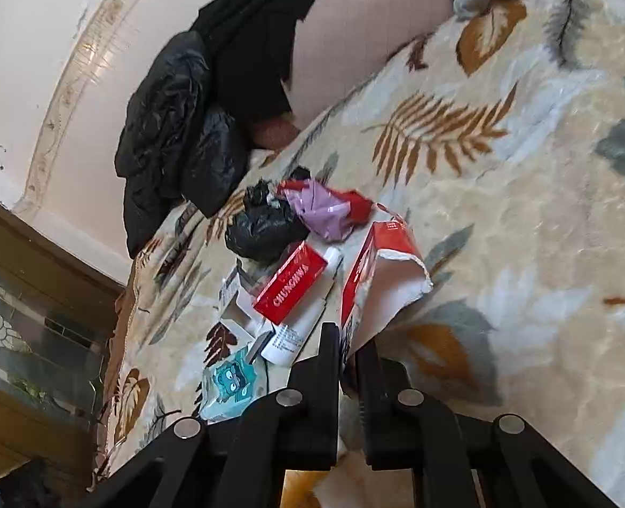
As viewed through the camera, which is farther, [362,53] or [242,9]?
[242,9]

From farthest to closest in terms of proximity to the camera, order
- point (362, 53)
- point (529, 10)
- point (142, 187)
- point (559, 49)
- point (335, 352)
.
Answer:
point (142, 187)
point (362, 53)
point (529, 10)
point (559, 49)
point (335, 352)

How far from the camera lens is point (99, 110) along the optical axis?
75.0cm

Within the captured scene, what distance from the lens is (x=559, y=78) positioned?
0.171 metres

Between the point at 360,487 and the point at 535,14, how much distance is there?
1.537 ft

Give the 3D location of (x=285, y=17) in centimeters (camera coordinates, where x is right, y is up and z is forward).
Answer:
(-5.5, 40.2, 45.2)

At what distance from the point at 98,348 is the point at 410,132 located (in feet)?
3.863

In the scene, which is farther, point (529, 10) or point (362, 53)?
point (362, 53)

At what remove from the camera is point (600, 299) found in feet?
0.354

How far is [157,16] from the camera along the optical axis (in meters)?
0.603

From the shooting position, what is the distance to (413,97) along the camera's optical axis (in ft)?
1.036

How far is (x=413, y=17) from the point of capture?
410mm

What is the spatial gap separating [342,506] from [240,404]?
0.121 m

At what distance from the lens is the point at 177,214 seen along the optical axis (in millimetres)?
638

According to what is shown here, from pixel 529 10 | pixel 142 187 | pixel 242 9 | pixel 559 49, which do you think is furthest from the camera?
pixel 142 187

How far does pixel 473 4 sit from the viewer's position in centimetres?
30.6

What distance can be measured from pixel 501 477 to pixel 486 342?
0.365ft

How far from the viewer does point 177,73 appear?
497mm

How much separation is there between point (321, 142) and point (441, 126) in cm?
20.0

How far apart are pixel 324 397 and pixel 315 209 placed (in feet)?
0.575

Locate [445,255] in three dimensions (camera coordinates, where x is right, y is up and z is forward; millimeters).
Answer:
(82, -1, 191)

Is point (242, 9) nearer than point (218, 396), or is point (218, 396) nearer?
point (218, 396)

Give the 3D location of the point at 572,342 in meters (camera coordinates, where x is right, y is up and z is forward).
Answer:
(0.118, -0.042, 0.111)
